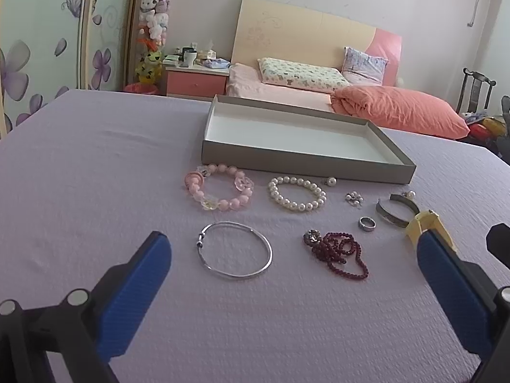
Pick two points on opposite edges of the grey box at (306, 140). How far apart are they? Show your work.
Physical size ≈ 34.2 cm
Endpoints: (205, 128), (405, 153)
Size in the image = sqrt((405 - 205)^2 + (153 - 128)^2) = 202 px
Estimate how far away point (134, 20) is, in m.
1.905
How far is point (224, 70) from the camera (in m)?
2.050
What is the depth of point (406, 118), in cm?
143.0
